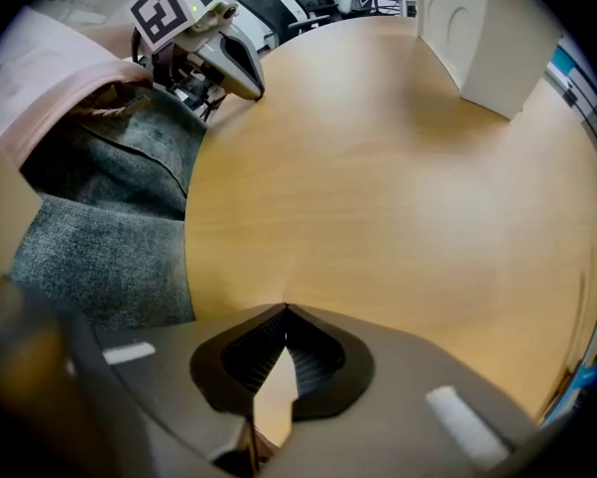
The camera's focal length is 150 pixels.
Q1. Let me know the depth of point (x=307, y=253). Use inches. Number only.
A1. 4.1

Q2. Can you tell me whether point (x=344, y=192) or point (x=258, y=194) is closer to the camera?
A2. point (x=344, y=192)

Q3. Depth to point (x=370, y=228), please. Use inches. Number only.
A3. 3.6

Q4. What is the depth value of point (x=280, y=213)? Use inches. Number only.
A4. 4.5

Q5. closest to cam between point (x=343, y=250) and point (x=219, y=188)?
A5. point (x=343, y=250)

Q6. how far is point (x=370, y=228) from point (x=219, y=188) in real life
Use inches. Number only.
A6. 5.8

